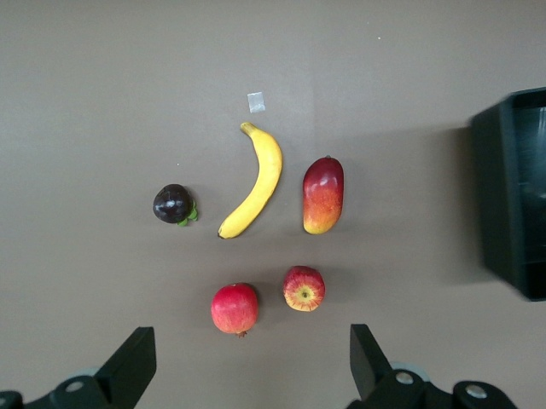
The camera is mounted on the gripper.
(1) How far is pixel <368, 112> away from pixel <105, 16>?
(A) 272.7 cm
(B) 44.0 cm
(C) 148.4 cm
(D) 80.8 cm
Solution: B
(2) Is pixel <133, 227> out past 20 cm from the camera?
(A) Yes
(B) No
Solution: A
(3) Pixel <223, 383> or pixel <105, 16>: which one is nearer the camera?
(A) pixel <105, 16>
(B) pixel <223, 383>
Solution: A
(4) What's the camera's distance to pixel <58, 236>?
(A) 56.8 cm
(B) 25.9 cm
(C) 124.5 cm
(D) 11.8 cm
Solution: A
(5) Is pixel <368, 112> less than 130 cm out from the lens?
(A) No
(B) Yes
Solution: B
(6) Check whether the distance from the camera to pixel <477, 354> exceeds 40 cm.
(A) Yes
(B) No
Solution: A
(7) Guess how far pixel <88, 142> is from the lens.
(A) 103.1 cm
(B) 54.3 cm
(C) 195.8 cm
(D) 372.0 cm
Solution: B
